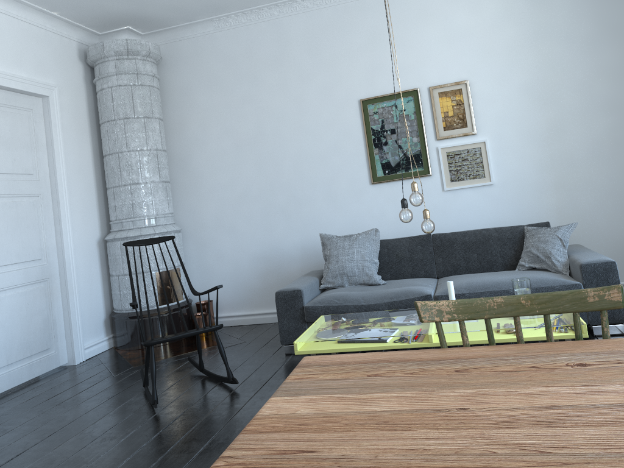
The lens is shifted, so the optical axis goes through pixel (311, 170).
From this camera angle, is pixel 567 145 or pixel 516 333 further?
pixel 567 145

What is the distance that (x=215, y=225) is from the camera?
215 inches

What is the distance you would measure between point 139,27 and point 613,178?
15.2ft

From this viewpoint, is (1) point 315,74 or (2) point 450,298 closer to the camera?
(2) point 450,298

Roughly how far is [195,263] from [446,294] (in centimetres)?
278

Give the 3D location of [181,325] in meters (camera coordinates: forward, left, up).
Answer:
(5.04, 1.23, -1.46)

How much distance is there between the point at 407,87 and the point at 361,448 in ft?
14.5

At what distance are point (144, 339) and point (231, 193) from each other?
225 cm

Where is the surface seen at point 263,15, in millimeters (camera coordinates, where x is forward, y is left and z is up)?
(5381, 486, 1549)

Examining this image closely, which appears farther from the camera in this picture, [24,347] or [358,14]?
[358,14]

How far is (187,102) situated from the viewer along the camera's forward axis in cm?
559

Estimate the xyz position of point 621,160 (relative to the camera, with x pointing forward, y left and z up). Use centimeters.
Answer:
(453, -261, 8)

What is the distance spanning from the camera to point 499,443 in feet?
2.56

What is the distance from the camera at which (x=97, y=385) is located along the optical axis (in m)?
3.90

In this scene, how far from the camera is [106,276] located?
205 inches

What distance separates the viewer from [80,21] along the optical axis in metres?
5.08

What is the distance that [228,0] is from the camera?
5.04 m

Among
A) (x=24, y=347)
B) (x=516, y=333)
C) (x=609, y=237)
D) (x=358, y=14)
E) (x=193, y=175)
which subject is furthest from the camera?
(x=193, y=175)

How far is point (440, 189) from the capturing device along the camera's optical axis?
490 cm

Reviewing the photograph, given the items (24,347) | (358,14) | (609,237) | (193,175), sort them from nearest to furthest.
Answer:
(24,347) → (609,237) → (358,14) → (193,175)

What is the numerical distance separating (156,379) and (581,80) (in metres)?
4.19

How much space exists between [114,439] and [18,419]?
0.96m

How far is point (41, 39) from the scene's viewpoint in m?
4.80
